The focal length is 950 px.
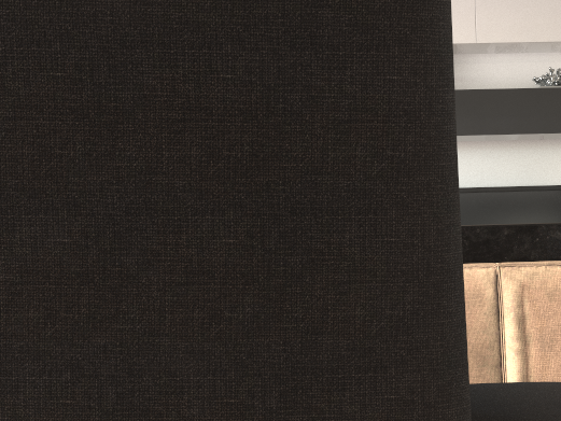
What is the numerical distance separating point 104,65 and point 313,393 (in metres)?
0.23

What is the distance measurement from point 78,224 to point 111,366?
0.28 ft

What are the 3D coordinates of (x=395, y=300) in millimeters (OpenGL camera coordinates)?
(70, -55, -567)

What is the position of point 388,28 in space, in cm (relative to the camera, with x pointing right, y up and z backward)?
(6, 10, -54)

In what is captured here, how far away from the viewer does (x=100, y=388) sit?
0.57 m

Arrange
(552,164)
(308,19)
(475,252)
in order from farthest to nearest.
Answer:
(552,164) > (475,252) > (308,19)

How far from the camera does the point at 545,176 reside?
22.4 feet

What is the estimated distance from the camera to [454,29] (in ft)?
21.4

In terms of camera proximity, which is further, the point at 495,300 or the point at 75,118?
the point at 495,300

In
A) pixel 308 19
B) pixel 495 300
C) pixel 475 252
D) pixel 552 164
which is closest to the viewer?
pixel 308 19

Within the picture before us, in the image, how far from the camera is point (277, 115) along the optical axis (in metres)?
0.55

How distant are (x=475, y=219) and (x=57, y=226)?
6.33 metres

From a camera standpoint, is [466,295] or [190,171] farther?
[466,295]

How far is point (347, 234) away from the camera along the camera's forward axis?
562mm

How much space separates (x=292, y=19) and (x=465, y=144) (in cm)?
648

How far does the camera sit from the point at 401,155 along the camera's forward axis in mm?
556

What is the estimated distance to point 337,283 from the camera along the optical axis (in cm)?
57

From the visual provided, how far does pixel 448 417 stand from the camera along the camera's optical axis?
575 millimetres

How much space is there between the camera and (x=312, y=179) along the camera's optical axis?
0.56 metres

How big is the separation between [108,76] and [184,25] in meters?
0.05

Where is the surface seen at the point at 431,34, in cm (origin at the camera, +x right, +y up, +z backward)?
(9, 10, -55)

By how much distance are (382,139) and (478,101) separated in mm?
6119

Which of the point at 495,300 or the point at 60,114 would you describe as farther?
the point at 495,300
